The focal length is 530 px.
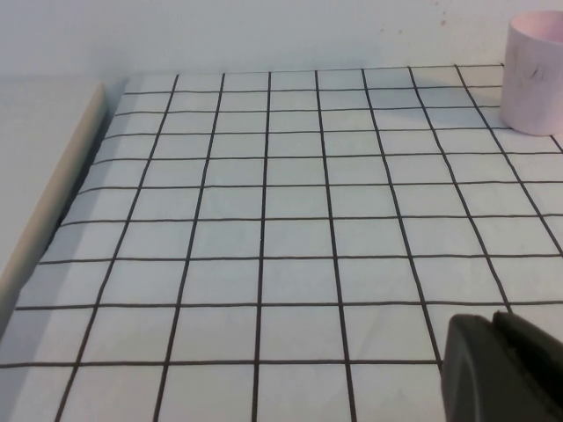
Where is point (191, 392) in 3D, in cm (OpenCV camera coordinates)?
(-5.0, 9.6, 29.3)

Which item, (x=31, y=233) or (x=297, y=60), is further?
(x=297, y=60)

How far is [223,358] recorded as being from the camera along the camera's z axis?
309mm

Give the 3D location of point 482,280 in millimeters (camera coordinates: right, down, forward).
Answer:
(129, 41, 350)

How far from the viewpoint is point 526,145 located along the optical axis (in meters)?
0.470

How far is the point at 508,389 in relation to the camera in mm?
82

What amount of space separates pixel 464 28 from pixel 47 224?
451 mm

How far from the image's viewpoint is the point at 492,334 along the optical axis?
0.333 feet

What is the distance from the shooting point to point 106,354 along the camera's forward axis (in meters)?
0.314

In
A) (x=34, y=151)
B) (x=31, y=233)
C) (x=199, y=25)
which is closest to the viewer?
(x=31, y=233)

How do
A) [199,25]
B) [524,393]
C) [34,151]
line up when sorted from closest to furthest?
[524,393]
[34,151]
[199,25]

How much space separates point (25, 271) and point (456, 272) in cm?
29.5

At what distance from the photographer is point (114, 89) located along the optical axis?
0.610 metres

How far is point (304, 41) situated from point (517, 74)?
0.223 meters

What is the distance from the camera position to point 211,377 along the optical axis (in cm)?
30.0

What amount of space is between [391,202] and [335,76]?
0.225 metres

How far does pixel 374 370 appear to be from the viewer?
0.300 metres

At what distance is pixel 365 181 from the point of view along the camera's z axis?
437mm

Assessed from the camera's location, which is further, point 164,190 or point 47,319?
point 164,190

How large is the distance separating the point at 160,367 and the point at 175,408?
29 mm

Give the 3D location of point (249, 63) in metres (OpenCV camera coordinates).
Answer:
(-0.038, -0.169, 0.593)

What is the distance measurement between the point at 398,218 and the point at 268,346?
148mm

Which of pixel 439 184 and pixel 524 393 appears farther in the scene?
pixel 439 184
